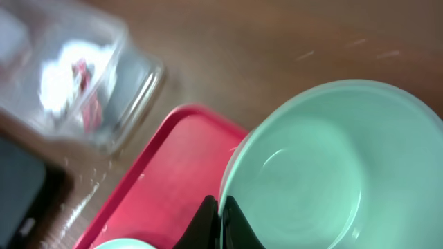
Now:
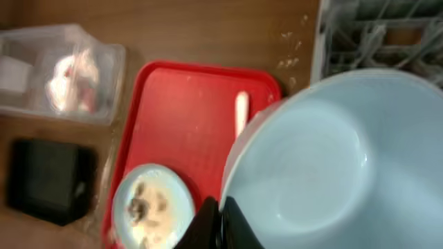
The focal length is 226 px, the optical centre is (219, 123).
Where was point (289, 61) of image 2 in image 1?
hidden
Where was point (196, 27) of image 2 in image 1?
[265, 88]
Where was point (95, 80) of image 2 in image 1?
[109, 90]
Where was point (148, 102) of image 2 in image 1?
[170, 150]
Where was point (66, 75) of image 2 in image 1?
[74, 67]
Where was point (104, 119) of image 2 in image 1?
[102, 144]
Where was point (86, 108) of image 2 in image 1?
[81, 121]
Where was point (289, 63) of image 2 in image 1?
hidden
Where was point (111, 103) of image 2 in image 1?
[120, 129]
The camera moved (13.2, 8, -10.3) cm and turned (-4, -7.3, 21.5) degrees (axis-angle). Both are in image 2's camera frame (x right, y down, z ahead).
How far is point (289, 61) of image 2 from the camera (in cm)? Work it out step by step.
Match in image 1: hidden, so can't triangulate
Depth by eye ≈ 36.2 cm
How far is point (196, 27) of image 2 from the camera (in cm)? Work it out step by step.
Match in image 1: (265, 88)
Lens distortion: small
Without the rotation = (265, 88) rotated by (4, 7.3, -21.5) degrees = (276, 50)
Shift in x = 276 - 196 = 80 px
Pixels from centre = 276 - 219 = 57 px
Depth = (focal length · move right - pixels from centre · move ahead) / shift = (226 · 13.2 - 57 · (-10.3)) / 80 = (2983.2 - (-587.1)) / 80 = 3570.3 / 80 = 44.6 cm
